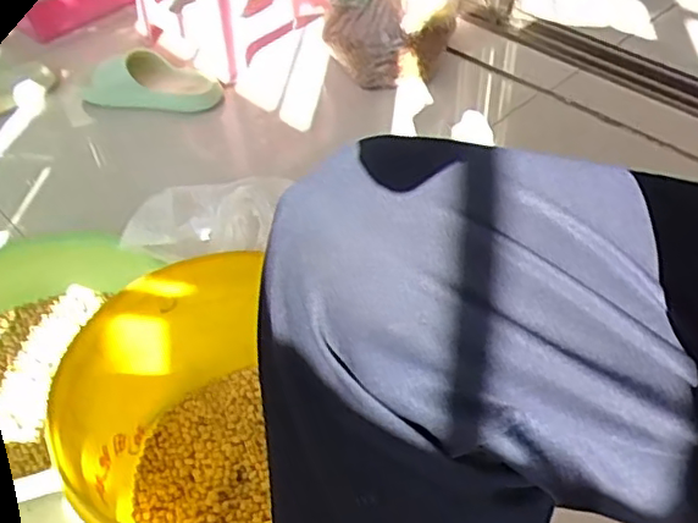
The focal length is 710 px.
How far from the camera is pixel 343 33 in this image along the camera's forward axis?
3.838 ft

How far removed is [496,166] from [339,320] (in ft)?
0.296

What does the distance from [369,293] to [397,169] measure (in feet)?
0.174

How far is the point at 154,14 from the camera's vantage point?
1260 mm

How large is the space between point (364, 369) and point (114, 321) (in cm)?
36.7

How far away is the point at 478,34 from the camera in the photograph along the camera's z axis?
1295 mm

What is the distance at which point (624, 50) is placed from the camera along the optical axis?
4.122 ft

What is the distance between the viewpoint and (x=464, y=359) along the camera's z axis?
0.908 feet

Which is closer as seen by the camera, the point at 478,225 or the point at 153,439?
the point at 478,225

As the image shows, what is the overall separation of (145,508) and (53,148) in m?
1.257

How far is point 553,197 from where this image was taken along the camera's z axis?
28.0 centimetres

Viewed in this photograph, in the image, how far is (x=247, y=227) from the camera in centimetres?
79.4

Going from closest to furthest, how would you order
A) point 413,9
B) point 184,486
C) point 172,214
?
point 184,486
point 172,214
point 413,9

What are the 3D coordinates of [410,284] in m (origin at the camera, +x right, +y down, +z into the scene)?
(0.023, 0.008, 0.266)

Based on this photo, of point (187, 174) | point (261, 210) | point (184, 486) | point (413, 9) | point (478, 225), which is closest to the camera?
point (478, 225)

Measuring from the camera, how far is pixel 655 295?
0.907 ft

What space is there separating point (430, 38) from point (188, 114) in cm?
41.9

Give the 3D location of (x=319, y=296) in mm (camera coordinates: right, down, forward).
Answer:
(-12, 13, 274)

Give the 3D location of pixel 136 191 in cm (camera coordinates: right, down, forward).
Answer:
(-33.1, -10.9, 109.8)

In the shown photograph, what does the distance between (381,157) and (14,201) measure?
1.726 meters

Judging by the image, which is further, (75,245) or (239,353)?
(75,245)

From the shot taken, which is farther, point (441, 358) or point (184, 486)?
point (184, 486)

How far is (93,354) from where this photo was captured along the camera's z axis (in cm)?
58.0
